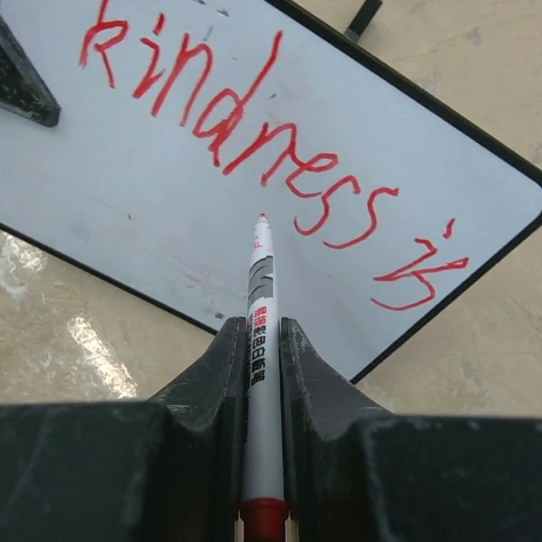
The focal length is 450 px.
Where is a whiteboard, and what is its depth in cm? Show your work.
Location: (217, 110)
Opposite edges: (29, 58), (478, 277)
Span in the image = √((478 − 29)² + (277 − 58)²) = 500 px
Physical span ≈ 26.9 cm
Depth = focal length × physical span ÷ span in the image = 450 × 26.9 ÷ 500 = 24.2 cm
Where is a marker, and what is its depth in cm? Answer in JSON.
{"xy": [263, 508], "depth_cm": 8.7}
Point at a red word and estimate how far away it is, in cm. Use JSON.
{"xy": [405, 272], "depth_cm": 26.3}
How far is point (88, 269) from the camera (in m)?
0.310
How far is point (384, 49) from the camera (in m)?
0.389
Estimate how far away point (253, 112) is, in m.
0.230
